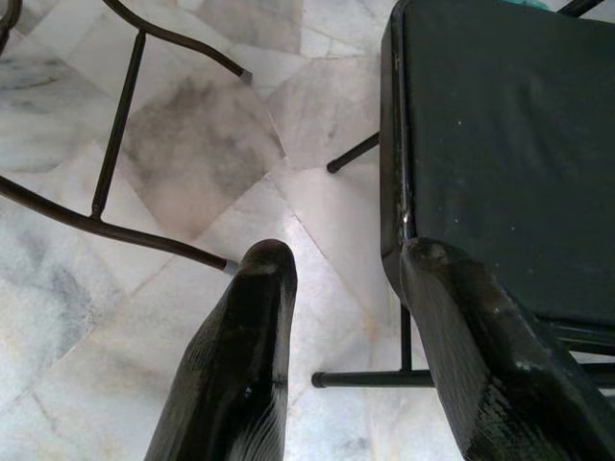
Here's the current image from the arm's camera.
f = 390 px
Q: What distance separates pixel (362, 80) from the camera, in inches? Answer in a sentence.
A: The depth is 36.1 inches.
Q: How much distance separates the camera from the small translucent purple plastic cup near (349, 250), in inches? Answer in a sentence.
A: The camera can't see the small translucent purple plastic cup from here.
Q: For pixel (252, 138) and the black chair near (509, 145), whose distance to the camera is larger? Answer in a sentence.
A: I'd go with pixel (252, 138).
